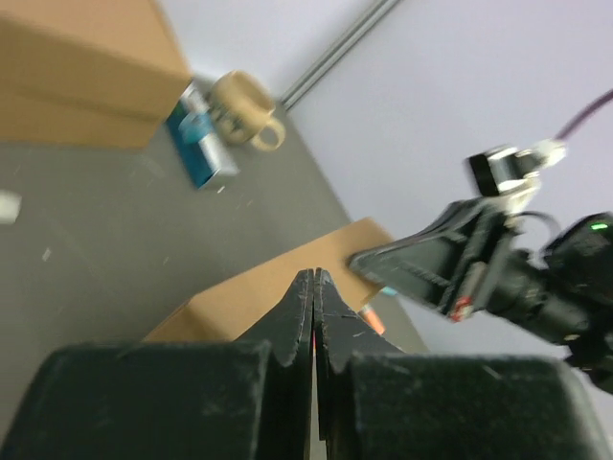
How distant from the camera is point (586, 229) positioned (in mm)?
293

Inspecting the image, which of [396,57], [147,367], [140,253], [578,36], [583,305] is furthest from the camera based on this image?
[396,57]

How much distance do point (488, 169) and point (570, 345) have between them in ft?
0.566

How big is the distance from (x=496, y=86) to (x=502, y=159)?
0.475 m

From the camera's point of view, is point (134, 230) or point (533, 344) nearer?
point (134, 230)

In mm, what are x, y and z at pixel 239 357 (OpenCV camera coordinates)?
(-6, 11, 34)

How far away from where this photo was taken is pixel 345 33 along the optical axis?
2.702ft

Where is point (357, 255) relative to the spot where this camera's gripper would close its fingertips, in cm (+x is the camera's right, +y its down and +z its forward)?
(3.7, 0.1, 15.6)

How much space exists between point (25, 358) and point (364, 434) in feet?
1.098

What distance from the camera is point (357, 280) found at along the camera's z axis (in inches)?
11.88

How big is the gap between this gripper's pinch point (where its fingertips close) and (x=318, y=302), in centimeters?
4.1

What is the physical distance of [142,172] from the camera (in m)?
0.452

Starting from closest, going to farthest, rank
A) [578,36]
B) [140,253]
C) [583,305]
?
[583,305] < [140,253] < [578,36]

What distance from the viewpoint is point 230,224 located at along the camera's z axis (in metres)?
0.519

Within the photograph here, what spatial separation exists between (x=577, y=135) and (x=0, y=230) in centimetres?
80.7

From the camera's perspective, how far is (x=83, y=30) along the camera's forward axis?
1.050ft

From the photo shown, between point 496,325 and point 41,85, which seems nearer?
point 41,85

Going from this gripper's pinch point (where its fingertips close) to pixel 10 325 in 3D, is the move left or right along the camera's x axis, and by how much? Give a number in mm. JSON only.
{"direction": "left", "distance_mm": 227}

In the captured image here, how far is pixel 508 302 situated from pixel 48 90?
0.438 metres

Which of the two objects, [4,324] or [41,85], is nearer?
[4,324]

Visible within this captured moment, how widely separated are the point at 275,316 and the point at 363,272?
21.4 cm

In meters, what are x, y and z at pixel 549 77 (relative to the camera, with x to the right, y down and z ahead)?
(0.420, -0.271, 0.653)

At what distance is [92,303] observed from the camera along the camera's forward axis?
1.081ft

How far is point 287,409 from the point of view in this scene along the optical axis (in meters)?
0.054

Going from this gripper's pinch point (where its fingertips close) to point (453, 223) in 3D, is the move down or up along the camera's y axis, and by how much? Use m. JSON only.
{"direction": "up", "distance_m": 0.025}

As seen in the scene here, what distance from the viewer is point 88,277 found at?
1.114ft

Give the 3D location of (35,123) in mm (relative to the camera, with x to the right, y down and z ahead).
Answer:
(-261, -102, 350)
